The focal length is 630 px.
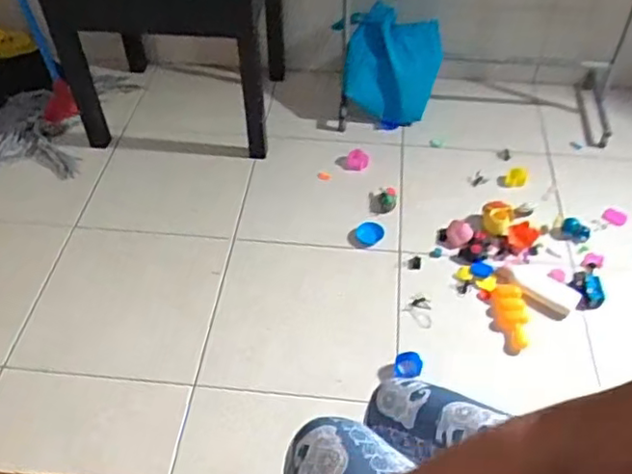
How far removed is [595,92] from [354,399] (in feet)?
4.604

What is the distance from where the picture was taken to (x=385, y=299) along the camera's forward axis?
1.429m

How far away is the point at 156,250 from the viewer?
1.475 meters

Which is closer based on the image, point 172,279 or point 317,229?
point 172,279

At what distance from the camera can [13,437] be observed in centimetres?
121.7

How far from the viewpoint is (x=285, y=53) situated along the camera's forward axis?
1920mm

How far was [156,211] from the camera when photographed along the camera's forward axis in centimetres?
184.8

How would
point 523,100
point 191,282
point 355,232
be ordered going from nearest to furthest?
point 191,282
point 355,232
point 523,100

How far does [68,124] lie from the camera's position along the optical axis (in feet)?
6.073

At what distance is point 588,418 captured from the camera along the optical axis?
0.377 m

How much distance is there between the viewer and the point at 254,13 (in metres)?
1.640

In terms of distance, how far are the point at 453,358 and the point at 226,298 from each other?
499 mm

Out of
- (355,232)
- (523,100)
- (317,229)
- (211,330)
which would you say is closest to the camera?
(211,330)

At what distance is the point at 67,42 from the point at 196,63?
0.499 meters

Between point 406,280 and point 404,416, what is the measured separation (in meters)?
0.800

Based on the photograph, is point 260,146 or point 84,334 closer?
point 84,334

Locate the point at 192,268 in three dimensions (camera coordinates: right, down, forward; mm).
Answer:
(-287, 73, 1462)

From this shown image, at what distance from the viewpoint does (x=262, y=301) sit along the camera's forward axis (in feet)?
4.487

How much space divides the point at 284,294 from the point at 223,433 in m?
0.333

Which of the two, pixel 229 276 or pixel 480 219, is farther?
pixel 480 219

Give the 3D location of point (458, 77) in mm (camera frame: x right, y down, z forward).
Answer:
(459, -515, 2034)

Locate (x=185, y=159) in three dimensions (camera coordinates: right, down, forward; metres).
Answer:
(-0.366, -0.218, 1.768)

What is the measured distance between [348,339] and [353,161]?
0.640 m
